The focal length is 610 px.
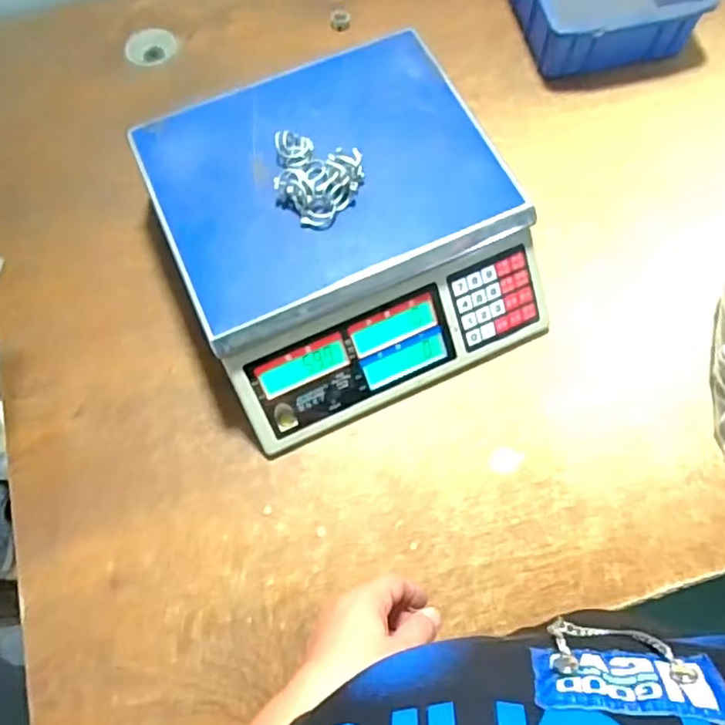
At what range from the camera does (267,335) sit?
475 millimetres

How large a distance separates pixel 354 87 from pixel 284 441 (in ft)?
1.042

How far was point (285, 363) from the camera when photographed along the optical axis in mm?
497

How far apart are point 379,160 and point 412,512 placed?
0.298m

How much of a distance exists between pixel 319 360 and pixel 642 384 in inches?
11.38

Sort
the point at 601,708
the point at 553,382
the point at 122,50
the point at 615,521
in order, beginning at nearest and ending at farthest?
the point at 601,708 → the point at 615,521 → the point at 553,382 → the point at 122,50

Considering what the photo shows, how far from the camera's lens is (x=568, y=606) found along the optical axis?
0.480 meters

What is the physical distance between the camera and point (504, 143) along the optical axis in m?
0.646

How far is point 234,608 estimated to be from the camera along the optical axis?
0.483 m

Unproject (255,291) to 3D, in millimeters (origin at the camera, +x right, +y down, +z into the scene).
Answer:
(-82, -55, 473)

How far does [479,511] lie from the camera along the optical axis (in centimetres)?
50.6

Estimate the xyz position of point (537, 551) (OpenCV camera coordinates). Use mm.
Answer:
(141, 152, 495)

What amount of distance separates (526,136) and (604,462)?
34.7cm

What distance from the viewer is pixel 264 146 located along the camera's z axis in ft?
1.709

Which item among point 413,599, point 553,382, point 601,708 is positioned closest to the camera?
point 601,708

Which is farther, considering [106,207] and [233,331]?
[106,207]

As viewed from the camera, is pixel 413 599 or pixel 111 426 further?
pixel 111 426

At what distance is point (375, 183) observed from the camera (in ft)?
1.682

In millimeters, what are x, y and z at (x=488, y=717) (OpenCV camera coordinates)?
(35, 99, 171)

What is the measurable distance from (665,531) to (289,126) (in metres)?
0.461

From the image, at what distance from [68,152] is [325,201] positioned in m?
0.327

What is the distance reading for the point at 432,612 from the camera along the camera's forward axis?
418mm

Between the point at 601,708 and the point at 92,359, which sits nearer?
the point at 601,708
